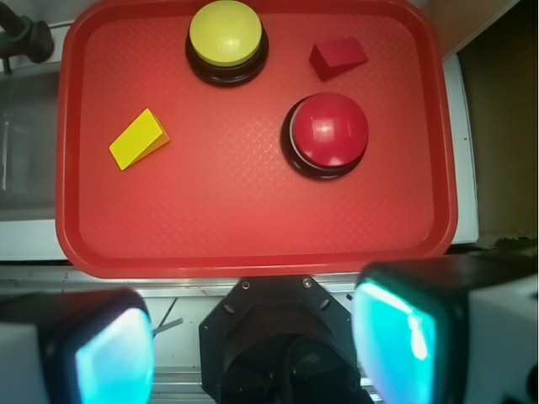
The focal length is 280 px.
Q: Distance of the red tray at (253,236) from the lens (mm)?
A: 284 mm
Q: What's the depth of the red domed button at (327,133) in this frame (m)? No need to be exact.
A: 0.26 m
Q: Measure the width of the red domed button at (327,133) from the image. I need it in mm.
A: 74 mm
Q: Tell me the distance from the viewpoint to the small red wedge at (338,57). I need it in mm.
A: 280 mm
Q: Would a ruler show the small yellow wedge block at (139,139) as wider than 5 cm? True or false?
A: false
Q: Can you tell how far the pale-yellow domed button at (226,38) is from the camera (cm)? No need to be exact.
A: 26 cm
